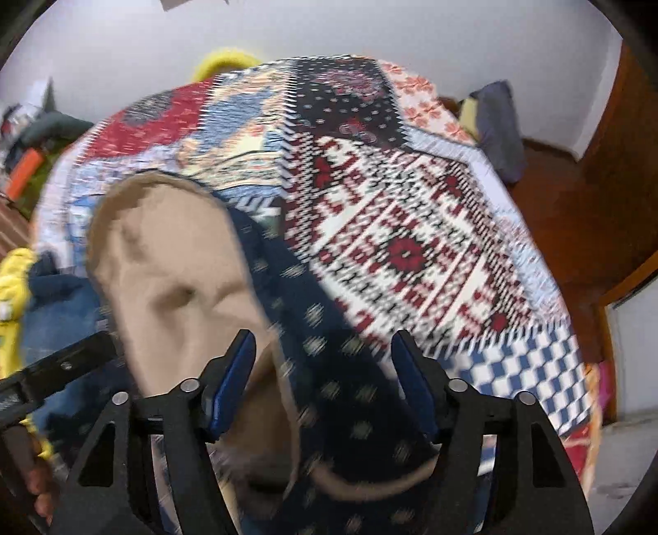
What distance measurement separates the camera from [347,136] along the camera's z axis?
0.247m

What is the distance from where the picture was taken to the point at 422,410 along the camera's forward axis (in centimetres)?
7.2

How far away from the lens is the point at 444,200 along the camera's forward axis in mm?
226

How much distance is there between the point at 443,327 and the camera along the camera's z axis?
0.170 meters

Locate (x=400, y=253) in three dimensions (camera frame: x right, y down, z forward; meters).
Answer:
(0.068, -0.016, 0.203)

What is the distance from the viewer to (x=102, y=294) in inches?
6.00

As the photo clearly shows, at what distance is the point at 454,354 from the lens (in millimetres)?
155

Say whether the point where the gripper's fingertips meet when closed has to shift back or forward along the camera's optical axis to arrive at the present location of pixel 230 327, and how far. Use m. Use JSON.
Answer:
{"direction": "forward", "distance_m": 0.025}

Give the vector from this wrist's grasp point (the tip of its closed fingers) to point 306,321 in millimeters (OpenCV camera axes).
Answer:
(-9, -9, 9)

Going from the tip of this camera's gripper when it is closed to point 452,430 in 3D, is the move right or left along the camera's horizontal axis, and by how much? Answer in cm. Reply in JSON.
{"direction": "right", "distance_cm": 3.7}

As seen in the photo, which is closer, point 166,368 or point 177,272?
point 166,368

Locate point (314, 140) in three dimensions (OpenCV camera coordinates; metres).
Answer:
(-0.005, -0.136, 0.238)

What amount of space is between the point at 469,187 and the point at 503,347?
180 millimetres

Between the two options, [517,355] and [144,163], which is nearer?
[517,355]

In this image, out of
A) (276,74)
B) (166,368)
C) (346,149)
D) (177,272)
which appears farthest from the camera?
(276,74)

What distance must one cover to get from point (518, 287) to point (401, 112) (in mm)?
262

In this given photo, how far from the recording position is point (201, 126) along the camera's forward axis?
0.297 m

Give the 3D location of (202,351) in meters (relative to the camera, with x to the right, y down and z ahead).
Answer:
(-0.076, 0.051, 0.145)

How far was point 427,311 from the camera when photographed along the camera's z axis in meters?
0.179

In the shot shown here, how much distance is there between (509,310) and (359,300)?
134mm

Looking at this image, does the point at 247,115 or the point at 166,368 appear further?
the point at 247,115

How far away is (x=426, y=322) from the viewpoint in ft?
0.571

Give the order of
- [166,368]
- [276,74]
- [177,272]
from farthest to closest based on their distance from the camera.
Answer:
[276,74]
[177,272]
[166,368]

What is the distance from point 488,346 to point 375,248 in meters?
0.123

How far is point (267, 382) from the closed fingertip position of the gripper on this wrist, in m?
0.037

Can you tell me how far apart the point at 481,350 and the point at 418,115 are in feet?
1.008

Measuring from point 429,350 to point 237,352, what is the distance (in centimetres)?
13.1
